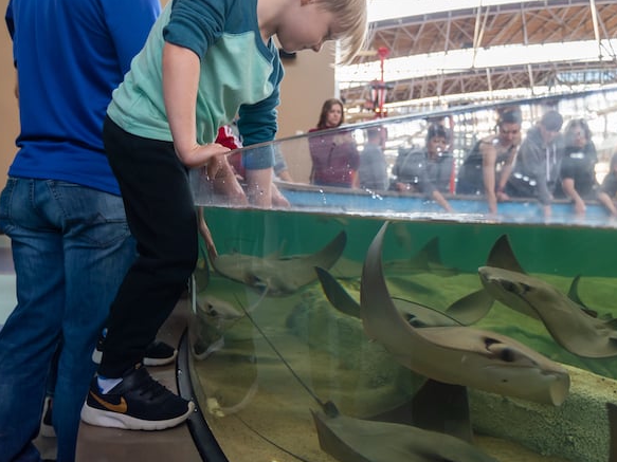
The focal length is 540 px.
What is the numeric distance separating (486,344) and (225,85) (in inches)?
23.0

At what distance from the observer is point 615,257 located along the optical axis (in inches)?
20.2

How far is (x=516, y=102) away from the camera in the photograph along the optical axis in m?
0.56

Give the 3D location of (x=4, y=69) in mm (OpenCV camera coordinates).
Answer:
(-3105, -1675, 5848)

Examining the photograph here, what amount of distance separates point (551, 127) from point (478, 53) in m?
16.9

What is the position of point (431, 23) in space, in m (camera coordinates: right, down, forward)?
(3.27, -5.52, 13.94)

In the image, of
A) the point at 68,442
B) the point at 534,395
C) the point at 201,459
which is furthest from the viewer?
the point at 68,442

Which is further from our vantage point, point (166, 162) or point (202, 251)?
point (202, 251)

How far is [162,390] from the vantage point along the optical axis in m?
0.86

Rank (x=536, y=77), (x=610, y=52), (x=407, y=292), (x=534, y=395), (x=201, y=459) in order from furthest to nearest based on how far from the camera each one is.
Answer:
(x=536, y=77) > (x=610, y=52) > (x=201, y=459) > (x=407, y=292) > (x=534, y=395)

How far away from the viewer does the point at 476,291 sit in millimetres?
522

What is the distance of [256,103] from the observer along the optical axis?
1049 millimetres

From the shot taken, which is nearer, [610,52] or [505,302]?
[505,302]

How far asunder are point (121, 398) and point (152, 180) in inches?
12.7

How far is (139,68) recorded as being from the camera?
0.85 m

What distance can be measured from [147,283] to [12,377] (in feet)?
1.25

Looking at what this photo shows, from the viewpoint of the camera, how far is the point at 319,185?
800mm

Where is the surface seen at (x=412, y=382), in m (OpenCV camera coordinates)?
(0.10, 0.14, 0.50)

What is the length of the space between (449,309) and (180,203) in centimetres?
44

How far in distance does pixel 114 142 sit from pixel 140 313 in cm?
26

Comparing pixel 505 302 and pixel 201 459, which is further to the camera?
pixel 201 459

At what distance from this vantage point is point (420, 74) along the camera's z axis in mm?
17173

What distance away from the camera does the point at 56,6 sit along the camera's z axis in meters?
0.95
